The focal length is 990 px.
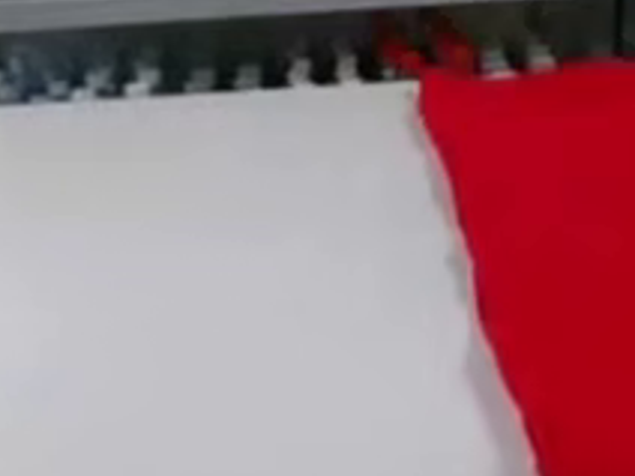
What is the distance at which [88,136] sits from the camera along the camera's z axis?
22.89 inches

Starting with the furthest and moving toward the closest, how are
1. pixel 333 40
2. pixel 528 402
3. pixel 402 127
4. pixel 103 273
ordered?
pixel 333 40 → pixel 402 127 → pixel 103 273 → pixel 528 402

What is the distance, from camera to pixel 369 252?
40.6cm

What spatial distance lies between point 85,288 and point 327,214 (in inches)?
4.34

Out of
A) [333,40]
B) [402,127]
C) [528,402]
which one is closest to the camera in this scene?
[528,402]

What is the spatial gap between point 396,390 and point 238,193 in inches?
7.59

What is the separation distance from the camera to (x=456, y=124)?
0.53 meters

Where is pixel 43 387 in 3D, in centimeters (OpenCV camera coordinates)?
(-8.8, 4.9, 33.5)

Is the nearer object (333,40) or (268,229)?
(268,229)

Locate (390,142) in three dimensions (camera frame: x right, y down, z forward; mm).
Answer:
(40, -50, 531)

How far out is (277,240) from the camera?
0.43m

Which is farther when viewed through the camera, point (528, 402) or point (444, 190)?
point (444, 190)

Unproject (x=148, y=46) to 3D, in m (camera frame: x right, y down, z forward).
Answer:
(-0.256, -0.295, 1.654)

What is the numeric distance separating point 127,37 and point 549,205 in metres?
1.32

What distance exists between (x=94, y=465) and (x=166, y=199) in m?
0.21

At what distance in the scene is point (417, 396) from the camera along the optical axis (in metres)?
0.31

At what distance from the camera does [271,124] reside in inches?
22.59

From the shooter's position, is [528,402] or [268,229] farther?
[268,229]

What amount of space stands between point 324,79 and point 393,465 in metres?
1.27

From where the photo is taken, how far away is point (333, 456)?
0.931 feet

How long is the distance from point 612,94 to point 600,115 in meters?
0.04

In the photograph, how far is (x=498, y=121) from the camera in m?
0.53

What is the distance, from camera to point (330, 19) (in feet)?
5.38
